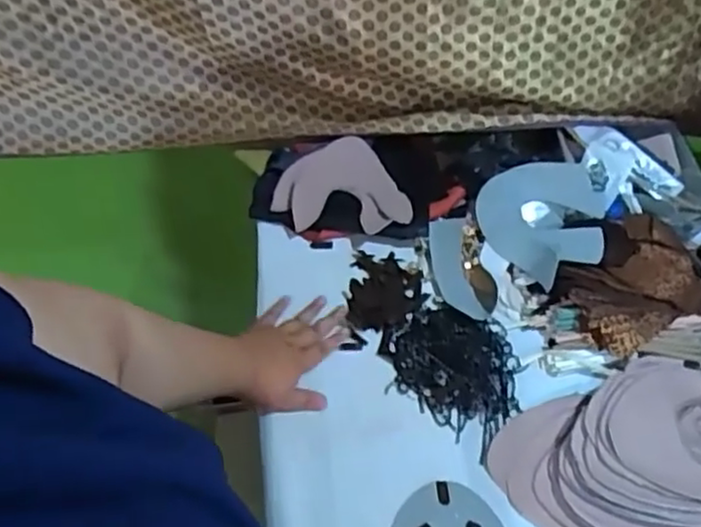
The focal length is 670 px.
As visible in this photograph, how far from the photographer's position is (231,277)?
1266 millimetres

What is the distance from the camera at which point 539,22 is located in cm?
90.8

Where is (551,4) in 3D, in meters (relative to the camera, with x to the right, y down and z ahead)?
(0.266, -0.342, 0.885)

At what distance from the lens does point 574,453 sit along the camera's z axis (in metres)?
0.733

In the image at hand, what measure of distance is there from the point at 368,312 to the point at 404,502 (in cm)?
24.1

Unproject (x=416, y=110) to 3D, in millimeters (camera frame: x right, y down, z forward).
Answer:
(106, -244, 1073)

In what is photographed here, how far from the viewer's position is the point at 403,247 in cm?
93.3

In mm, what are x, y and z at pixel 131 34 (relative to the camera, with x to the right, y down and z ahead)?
(-316, -331, 968)

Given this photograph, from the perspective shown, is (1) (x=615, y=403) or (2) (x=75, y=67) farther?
(2) (x=75, y=67)

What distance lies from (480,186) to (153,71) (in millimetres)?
512

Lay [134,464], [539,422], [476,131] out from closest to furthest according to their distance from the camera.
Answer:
[134,464] → [539,422] → [476,131]

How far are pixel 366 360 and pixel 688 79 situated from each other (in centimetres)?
63.7

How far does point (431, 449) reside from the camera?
762mm

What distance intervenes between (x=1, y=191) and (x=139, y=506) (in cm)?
96.1

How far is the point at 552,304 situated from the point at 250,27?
0.548 meters

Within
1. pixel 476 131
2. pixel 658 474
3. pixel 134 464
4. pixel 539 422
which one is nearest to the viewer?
pixel 134 464

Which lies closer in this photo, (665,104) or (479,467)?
(479,467)

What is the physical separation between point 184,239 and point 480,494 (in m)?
0.702

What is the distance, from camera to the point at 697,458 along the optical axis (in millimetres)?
734

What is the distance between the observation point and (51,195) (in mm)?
1094

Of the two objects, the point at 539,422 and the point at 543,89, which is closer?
the point at 539,422

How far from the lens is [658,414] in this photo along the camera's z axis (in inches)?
29.55

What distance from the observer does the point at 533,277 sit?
895 mm
